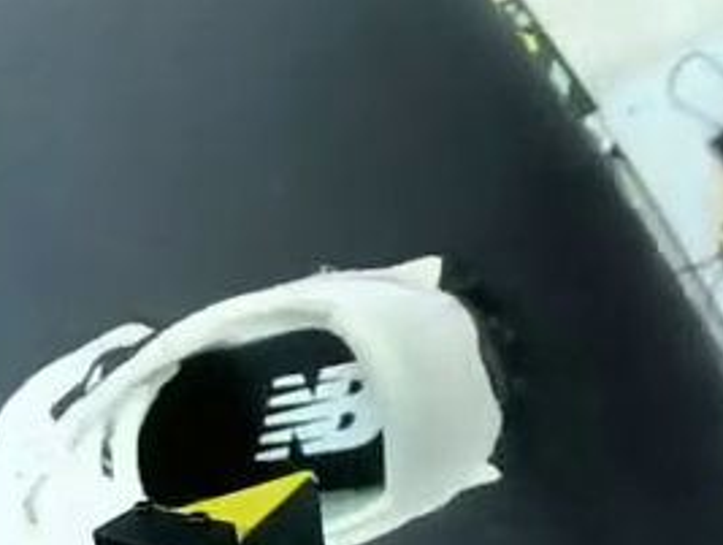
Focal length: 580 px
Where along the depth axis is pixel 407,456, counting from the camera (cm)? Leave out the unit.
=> 13.2
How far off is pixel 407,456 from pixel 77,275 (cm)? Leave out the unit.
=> 23.4
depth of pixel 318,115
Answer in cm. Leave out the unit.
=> 25.5
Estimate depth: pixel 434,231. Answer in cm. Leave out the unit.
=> 23.6
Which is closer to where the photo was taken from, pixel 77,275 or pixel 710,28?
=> pixel 77,275
